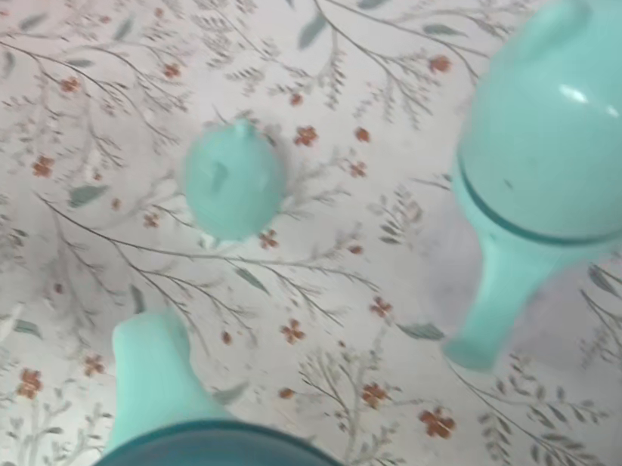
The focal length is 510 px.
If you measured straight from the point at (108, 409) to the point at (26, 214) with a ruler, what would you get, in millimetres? Just about 164 mm.
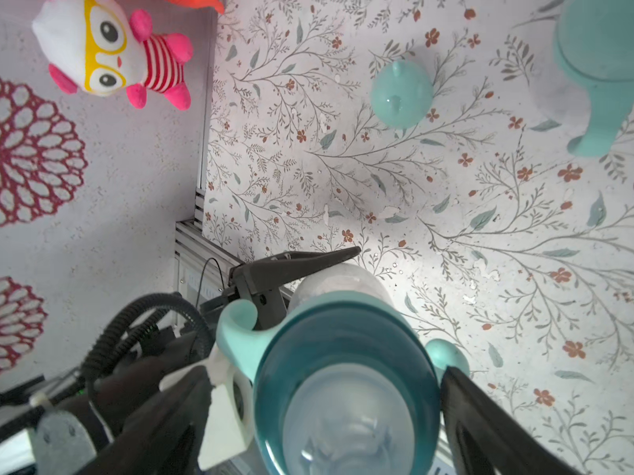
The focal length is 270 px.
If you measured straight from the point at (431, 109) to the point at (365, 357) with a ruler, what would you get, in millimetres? Just about 311 mm.
